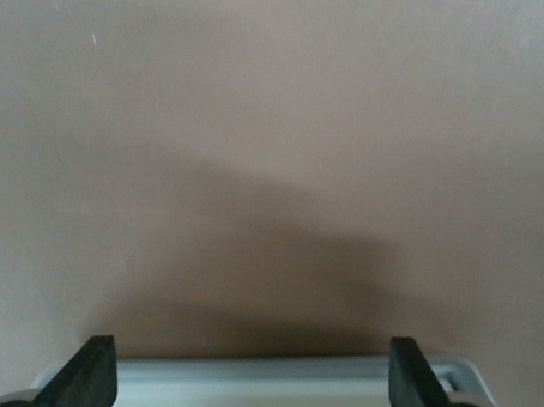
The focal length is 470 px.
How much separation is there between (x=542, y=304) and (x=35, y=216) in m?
0.32

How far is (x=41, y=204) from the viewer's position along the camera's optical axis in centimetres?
28.7

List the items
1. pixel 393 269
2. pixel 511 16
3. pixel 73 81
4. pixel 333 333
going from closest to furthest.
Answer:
pixel 511 16 → pixel 73 81 → pixel 393 269 → pixel 333 333

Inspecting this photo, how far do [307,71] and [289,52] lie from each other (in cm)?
1.4

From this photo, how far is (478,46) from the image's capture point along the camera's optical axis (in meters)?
0.23

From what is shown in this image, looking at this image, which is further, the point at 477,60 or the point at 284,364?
the point at 284,364

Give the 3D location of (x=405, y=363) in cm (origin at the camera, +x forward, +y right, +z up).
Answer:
(13.3, 3.8, -4.6)

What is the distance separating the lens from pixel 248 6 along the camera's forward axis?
23.4 centimetres

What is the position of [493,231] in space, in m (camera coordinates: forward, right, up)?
(0.270, 0.130, -0.017)

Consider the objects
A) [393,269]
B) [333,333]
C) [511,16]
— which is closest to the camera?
[511,16]

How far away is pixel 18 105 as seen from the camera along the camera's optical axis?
0.26 metres

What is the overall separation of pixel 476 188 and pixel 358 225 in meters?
0.07

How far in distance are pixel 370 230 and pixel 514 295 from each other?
10.0cm

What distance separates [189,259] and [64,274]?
3.37 inches

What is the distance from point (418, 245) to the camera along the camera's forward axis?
0.28 metres

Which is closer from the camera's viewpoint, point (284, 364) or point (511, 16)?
point (511, 16)

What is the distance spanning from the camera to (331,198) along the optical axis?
270 mm

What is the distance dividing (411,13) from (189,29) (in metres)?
0.11

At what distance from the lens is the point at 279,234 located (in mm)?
281

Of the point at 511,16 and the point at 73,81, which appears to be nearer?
the point at 511,16

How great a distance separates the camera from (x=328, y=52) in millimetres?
239

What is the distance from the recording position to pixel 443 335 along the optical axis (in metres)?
0.30

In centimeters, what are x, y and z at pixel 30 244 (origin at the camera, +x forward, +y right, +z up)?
(29.9, -15.4, -2.6)
